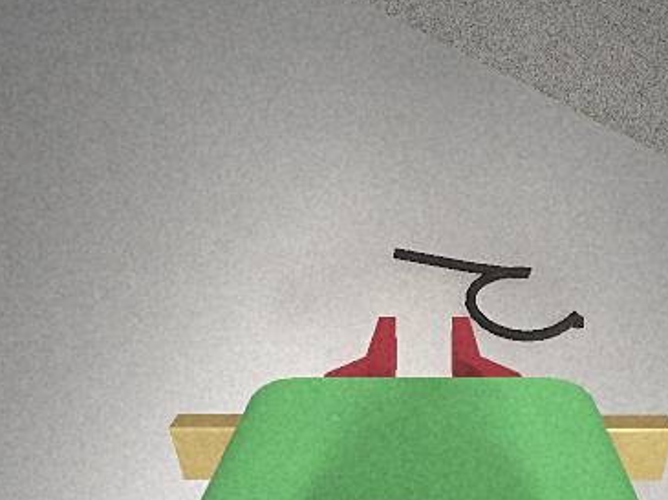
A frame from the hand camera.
camera-to-spot at <59, 86> distance: 35.6cm
the spot at <72, 246> observed depth: 30.9cm
distant one of the spot at <383, 72>, the spot at <149, 499>: the spot at <383, 72>
the spot at <229, 358>–the spot at <149, 499> distance: 7.3cm
measured depth of the spot at <154, 253>: 30.6cm
